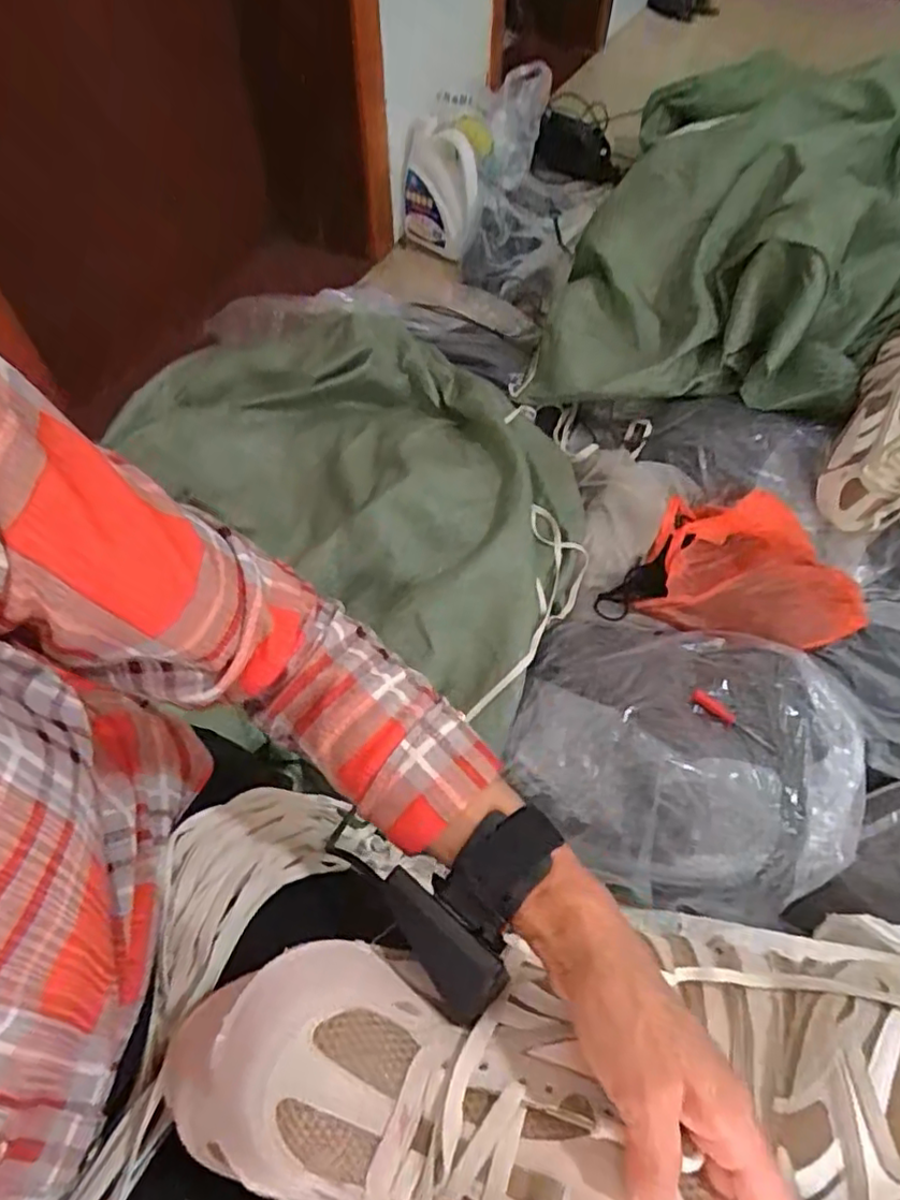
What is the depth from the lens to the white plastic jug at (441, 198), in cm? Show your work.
Edge pixels: (441, 123), (441, 257)
True span across the view: about 26.2 cm
Span in the image = 257 - 123 = 134 px
Focal length: about 650 px
Distance = focal length * true span / span in the image = 650 * 26.2 / 134 = 127.1 cm
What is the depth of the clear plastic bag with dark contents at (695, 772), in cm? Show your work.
Edge pixels: (506, 772), (865, 772)
True span across the view: about 38.4 cm
Span in the image = 865 - 506 = 359 px
Distance = focal length * true span / span in the image = 650 * 38.4 / 359 = 69.5 cm
